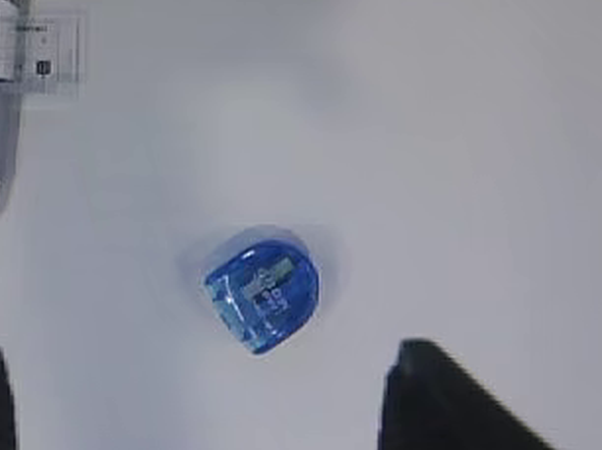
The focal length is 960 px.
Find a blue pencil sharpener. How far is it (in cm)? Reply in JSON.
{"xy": [264, 293], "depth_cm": 36.2}
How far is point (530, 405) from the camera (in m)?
0.367
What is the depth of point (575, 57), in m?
0.373
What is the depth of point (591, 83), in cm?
37.2
